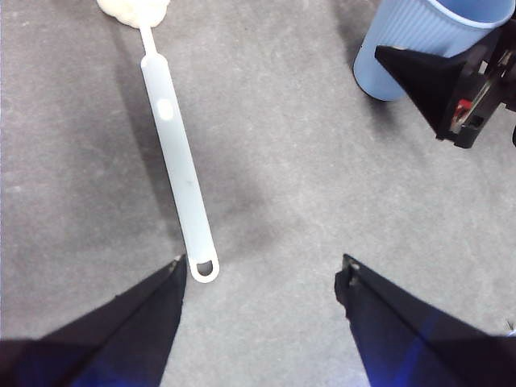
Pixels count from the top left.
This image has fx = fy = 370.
[request] If the robot finishes with the grey handle and moves on to the cup, is its sideways motion in the image to the right or left?
[reply] right
[request] Which side of the cup, right or left from the camera's view, is nearer to the grey handle for a hand to reach in?
[reply] left
